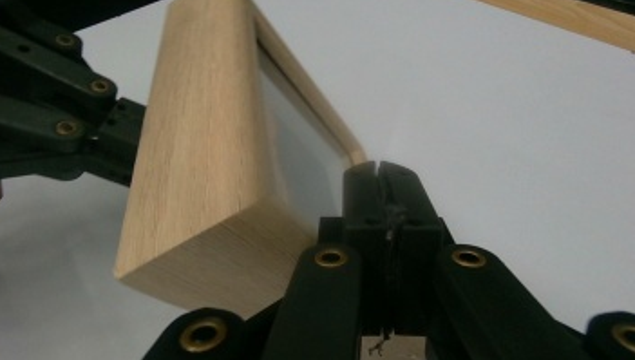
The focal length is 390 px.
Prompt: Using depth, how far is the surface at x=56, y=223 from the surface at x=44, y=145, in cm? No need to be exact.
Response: 14

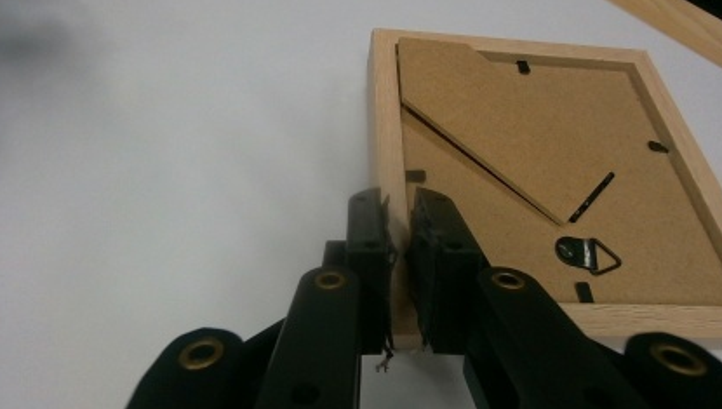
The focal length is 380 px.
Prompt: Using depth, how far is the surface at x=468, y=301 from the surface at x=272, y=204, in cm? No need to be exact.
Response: 9

